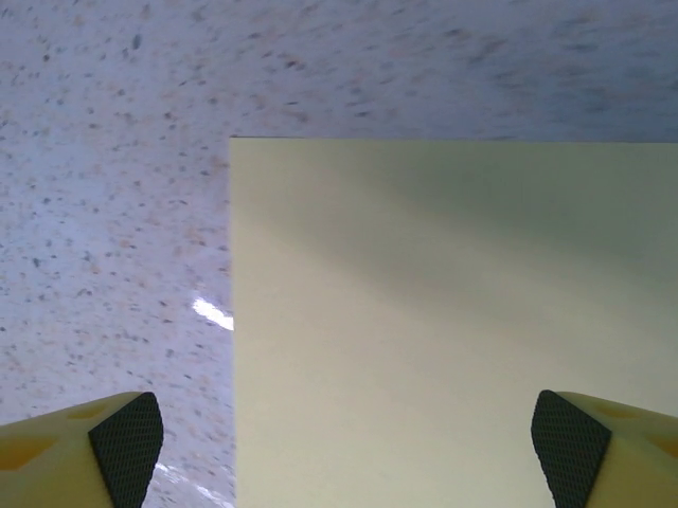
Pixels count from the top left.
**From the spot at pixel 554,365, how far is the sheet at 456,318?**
0.038 meters

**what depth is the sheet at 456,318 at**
0.151 meters

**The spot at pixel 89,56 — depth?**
0.161 meters

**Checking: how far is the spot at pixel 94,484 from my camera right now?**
0.070 meters

